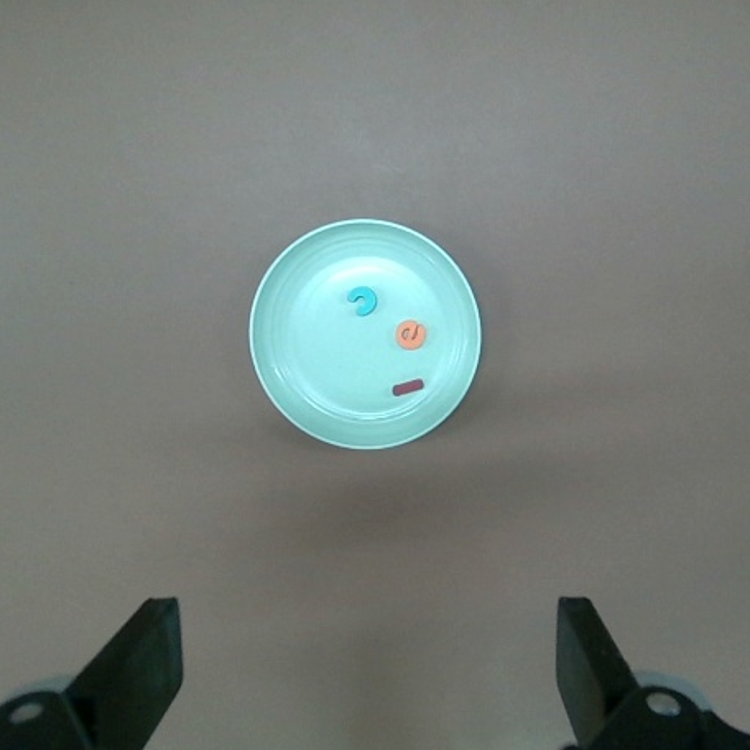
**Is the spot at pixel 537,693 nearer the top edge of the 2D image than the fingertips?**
No.

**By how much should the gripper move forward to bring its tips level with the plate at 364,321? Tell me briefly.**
40.5cm in the pointing direction.

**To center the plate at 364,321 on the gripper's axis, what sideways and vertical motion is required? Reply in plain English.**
Needs 3.2cm to the left and 7.0cm up to point at the plate at 364,321.

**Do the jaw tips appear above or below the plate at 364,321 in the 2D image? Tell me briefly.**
In the 2D image, the jaw tips are below the plate at 364,321.

